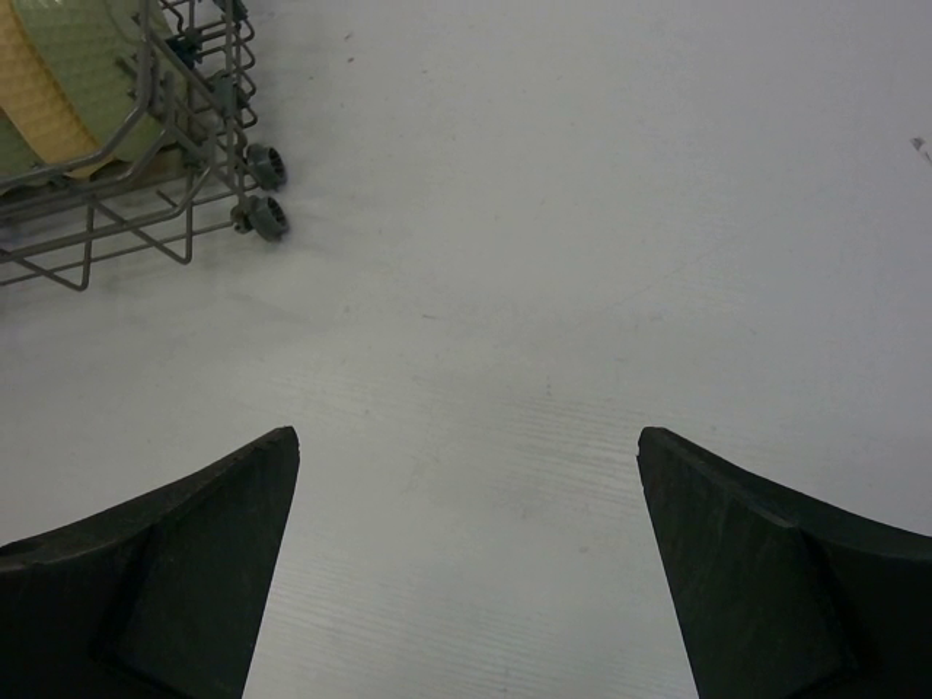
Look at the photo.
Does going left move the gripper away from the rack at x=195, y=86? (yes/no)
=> No.
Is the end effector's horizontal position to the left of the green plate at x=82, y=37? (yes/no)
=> No.
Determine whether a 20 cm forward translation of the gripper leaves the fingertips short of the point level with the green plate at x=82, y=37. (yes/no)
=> Yes.
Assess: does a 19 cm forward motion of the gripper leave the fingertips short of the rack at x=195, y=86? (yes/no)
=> Yes.
